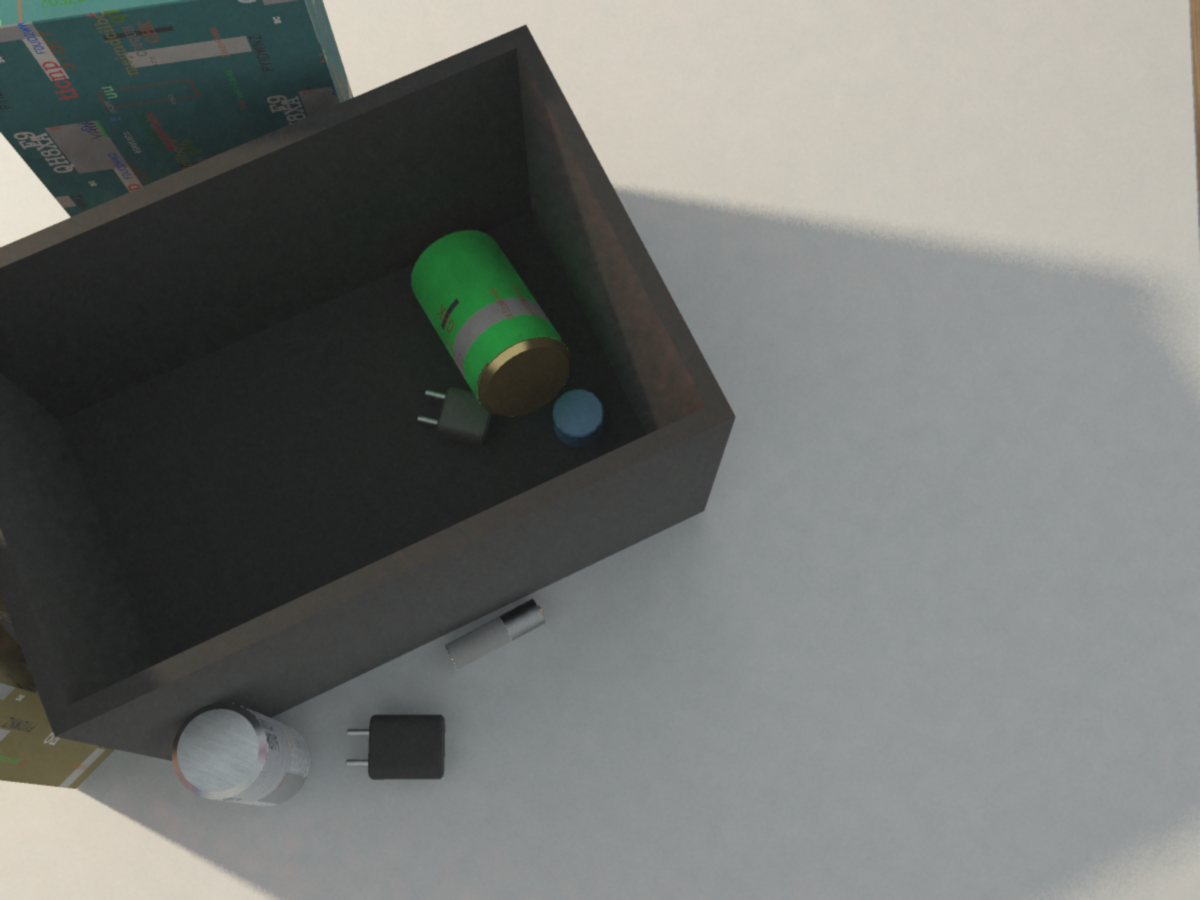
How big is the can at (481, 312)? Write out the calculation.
Physical size ≈ 13.3 cm
Endpoints: (434, 241), (543, 405)
Size in pixels = √((543 − 434)² + (405 − 241)²) = 197 px
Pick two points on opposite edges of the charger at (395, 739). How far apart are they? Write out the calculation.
Physical size ≈ 4.0 cm
Endpoints: (395, 715), (395, 779)
Size in pixels = 779 − 715 = 64 px
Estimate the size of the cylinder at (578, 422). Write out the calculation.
Physical size ≈ 3.8 cm
Endpoints: (578, 389), (578, 446)
Size in pixels = 446 − 389 = 57 px
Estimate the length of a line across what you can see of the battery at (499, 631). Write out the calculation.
Physical size ≈ 6.5 cm
Endpoints: (451, 657), (541, 609)
Size in pixels = √((541 − 451)² + (657 − 609)²) = 102 px
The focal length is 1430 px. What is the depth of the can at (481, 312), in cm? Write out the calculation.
Distance = focal length × physical size / size in pixels = 1430 × 13.3 / 197 = 96.5 cm
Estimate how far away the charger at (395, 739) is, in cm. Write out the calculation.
Distance = focal length × physical size / size in pixels = 1430 × 4.0 / 64 = 89.4 cm
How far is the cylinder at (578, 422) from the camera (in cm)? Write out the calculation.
Distance = focal length × physical size / size in pixels = 1430 × 3.8 / 57 = 95.3 cm
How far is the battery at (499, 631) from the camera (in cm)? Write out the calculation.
Distance = focal length × physical size / size in pixels = 1430 × 6.5 / 102 = 91.1 cm
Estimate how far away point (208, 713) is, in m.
0.798
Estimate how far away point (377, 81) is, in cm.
105.3
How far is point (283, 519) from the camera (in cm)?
96.1
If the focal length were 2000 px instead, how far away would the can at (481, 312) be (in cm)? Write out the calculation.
Distance = focal length × physical size / size in pixels = 2000 × 13.3 / 197 = 135.0 cm
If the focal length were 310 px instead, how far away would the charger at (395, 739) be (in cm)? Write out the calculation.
Distance = focal length × physical size / size in pixels = 310 × 4.0 / 64 = 19.4 cm
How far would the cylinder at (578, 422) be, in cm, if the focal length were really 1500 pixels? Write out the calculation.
Distance = focal length × physical size / size in pixels = 1500 × 3.8 / 57 = 100.0 cm
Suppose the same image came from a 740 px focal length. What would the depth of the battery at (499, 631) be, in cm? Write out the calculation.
Distance = focal length × physical size / size in pixels = 740 × 6.5 / 102 = 47.2 cm
